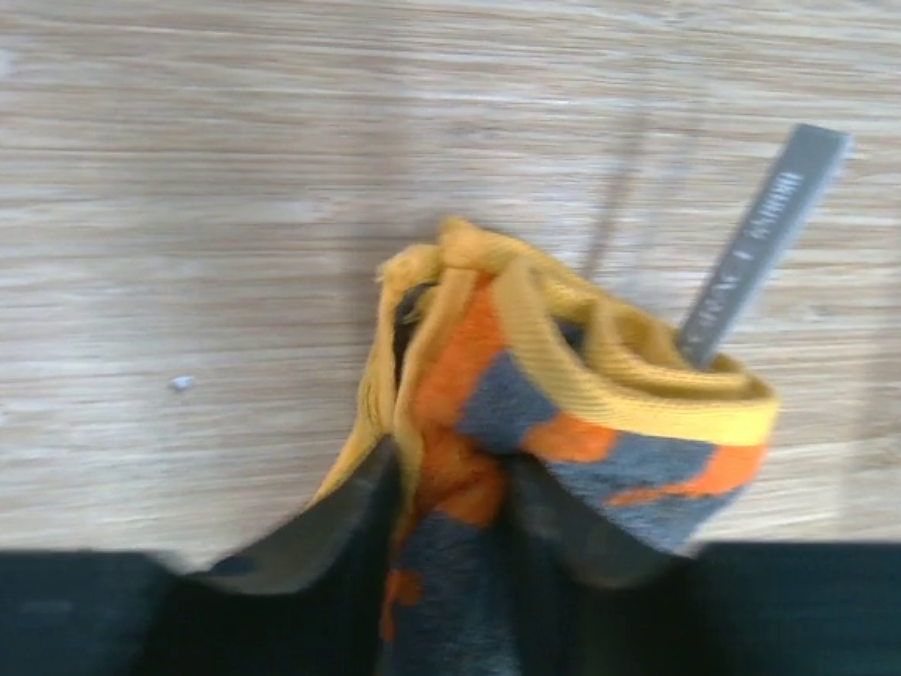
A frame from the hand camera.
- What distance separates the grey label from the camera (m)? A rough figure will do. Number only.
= 0.11
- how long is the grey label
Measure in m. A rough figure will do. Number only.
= 0.05
